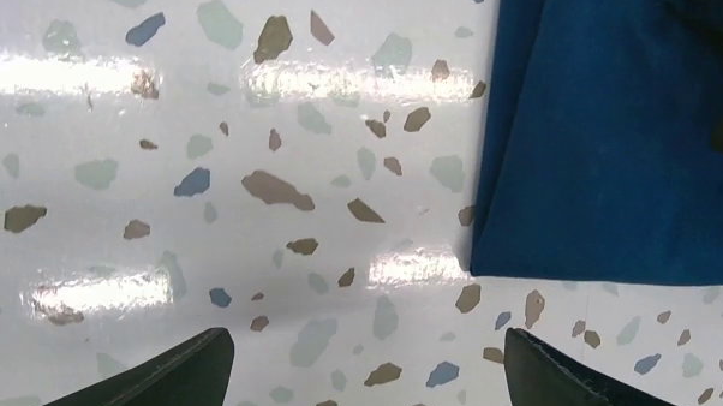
* **the blue cloth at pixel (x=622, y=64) side-to-side offset relative to the gripper (millimeters; count right as positive):** 119
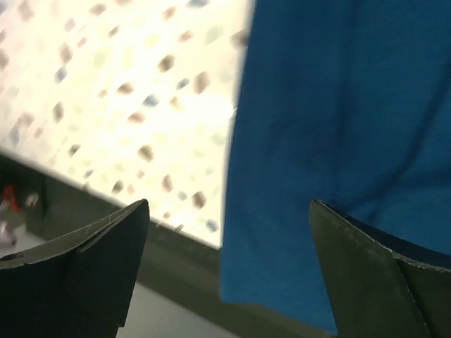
* **the blue cloth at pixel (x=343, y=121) side-to-side offset relative to the gripper (millimeters; count right as positive):** 89
